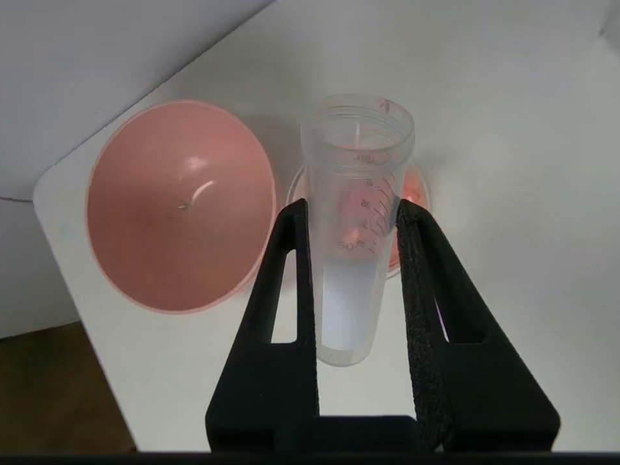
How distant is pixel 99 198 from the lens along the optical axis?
31.6 cm

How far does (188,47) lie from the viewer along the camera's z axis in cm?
36.0

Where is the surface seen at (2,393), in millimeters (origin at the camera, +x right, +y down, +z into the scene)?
(-997, 522, 1362)

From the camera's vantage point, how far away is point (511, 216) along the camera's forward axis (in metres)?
0.305

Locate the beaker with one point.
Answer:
[416,187]

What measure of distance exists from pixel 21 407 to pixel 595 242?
1636mm

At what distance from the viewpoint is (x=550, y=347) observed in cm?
29.4

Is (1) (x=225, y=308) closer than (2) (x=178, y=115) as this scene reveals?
No

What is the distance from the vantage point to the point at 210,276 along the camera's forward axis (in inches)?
13.42

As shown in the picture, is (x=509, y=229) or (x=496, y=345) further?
(x=509, y=229)

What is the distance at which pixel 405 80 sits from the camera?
1.086 ft

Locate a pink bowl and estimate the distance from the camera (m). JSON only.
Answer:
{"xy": [179, 207], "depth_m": 0.362}

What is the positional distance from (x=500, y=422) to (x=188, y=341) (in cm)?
34.6

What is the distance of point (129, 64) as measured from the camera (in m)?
0.341

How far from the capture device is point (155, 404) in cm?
38.0

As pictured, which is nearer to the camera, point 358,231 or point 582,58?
point 358,231

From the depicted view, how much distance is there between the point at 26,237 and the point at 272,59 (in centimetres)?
36.6

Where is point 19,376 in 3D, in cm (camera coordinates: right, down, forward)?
(-93.4, 46.3, 135.1)

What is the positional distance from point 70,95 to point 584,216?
15.96 inches
